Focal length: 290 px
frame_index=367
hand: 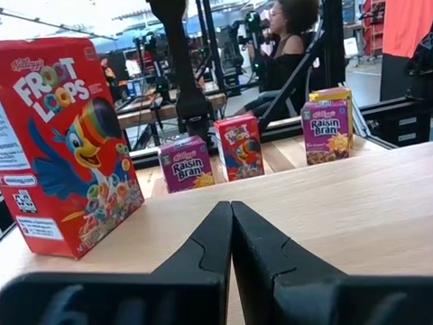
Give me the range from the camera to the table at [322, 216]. 6.2 in
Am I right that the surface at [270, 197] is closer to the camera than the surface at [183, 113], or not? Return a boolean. true
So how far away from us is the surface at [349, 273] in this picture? 4.8 in
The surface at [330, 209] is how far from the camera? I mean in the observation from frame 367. 6.5 in
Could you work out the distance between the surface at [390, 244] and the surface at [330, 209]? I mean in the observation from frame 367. 1.6 in
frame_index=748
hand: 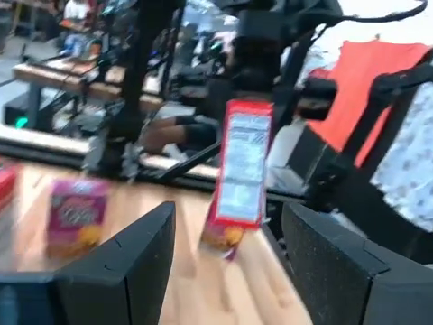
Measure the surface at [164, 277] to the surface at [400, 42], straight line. 143.0 in
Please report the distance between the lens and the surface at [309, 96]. 13.1 in
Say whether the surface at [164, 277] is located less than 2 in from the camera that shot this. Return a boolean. false
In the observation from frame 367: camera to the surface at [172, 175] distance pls 17.6 in
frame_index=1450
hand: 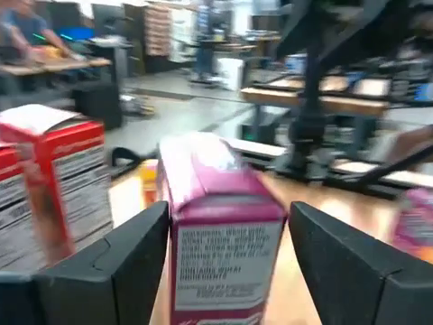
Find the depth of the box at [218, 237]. 3.7 in
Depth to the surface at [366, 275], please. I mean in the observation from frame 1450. 2.6 in
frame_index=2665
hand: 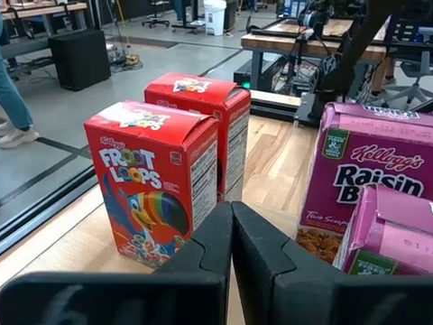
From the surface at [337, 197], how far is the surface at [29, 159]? 96.7 in
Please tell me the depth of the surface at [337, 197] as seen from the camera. 7.5 in
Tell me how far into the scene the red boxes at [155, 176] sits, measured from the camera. 6.8 in
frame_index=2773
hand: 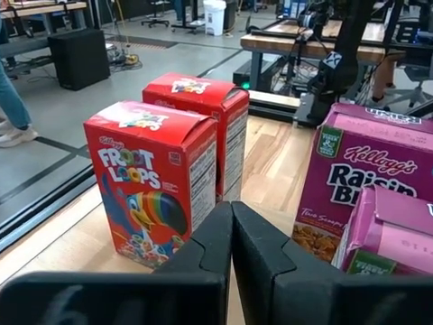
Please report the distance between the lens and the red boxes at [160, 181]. 6.8 in
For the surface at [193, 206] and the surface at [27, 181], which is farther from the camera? the surface at [27, 181]
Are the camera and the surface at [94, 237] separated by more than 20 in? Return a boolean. false
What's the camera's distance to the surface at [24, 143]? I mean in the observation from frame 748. 27.4 in
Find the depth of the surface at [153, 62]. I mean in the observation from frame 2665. 165.3 in
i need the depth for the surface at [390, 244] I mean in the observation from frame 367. 4.9 in
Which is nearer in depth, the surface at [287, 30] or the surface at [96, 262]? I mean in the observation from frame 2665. the surface at [96, 262]
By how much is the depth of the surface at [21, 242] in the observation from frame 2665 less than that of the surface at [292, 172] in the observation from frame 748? 138.6 in
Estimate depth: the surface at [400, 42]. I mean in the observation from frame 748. 116.4 in
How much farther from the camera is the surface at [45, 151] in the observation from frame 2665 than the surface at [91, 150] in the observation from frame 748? 59.5 in
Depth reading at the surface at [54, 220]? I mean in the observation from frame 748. 15.2 in
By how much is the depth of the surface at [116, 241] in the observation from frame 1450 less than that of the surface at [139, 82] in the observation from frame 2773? 136.2 in
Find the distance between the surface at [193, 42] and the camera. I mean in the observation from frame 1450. 222.8 in
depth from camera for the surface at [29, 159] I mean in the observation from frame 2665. 84.3 in
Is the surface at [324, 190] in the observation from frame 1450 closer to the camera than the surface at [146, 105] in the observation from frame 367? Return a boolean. true
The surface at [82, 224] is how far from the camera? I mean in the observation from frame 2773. 10.5 in
